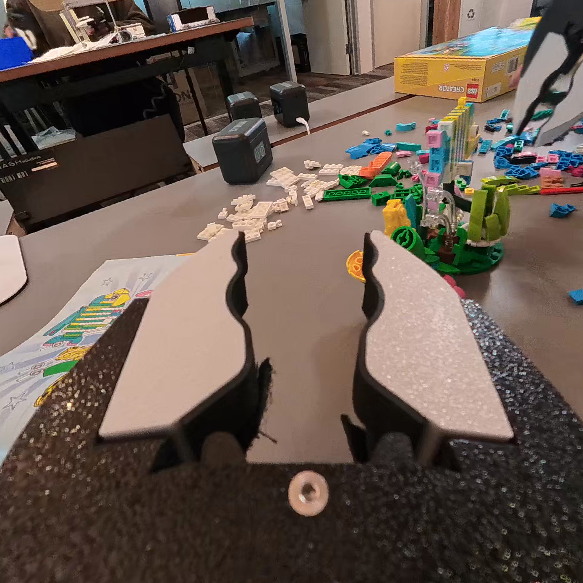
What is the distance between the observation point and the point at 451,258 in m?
0.21

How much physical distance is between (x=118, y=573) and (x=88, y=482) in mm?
17

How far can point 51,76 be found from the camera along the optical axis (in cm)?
131.2

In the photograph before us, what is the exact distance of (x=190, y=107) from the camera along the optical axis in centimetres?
354.8

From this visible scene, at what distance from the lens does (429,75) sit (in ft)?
1.74

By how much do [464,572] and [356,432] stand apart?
12.8 centimetres

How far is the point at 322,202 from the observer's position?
34.2cm

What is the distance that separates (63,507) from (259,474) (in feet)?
0.10

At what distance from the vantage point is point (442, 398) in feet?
0.22

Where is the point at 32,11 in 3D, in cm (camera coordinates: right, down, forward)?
(-122.3, -134.0, 152.4)

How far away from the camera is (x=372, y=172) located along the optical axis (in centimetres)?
35.2

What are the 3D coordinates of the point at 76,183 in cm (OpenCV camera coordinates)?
(-31.6, -16.6, 50.1)

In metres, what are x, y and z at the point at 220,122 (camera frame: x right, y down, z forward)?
(-0.743, -1.850, 3.496)

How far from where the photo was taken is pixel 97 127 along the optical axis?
5.332 ft

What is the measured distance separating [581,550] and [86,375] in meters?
0.09

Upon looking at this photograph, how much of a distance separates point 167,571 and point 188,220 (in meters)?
0.35

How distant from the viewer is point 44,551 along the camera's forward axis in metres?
0.05

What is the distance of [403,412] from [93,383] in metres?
0.06
